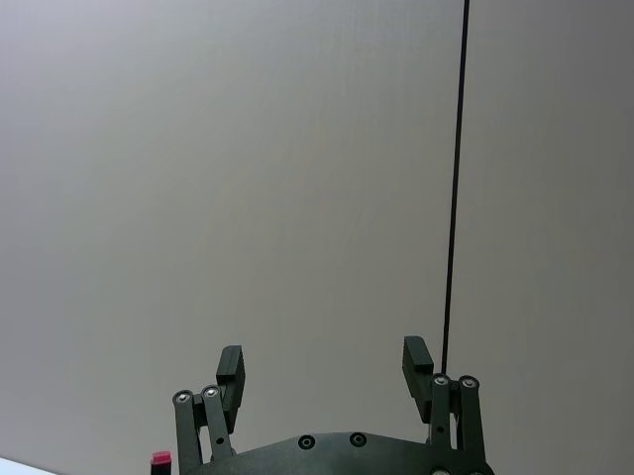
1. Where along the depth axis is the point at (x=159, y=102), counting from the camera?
17.0 in.
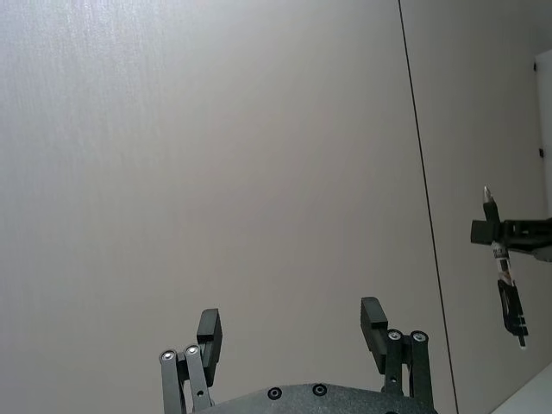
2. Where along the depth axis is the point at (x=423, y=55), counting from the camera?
23.6 in.
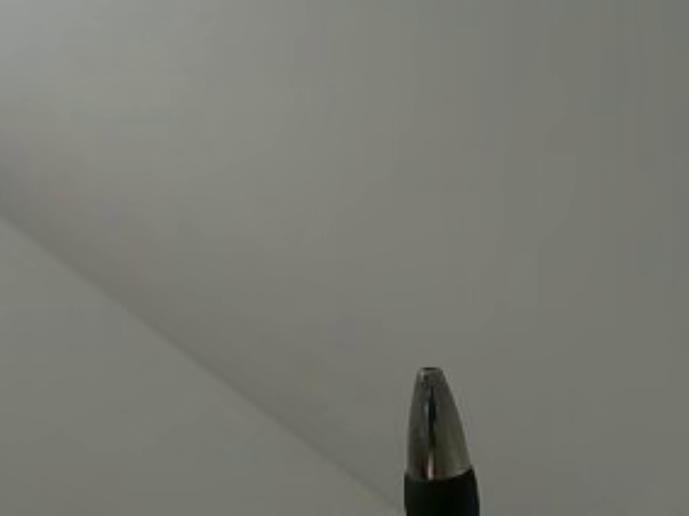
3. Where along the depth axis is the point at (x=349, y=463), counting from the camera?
30.7 in.
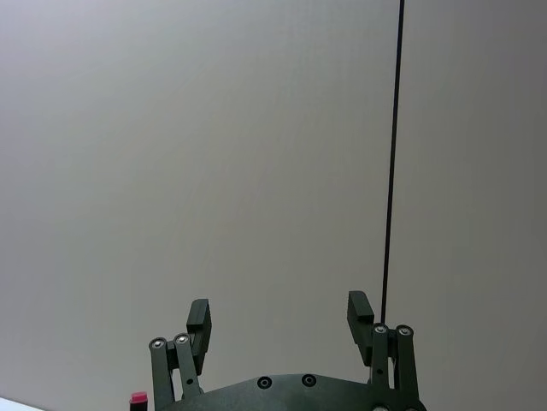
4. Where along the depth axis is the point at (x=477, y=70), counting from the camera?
12.3 in.
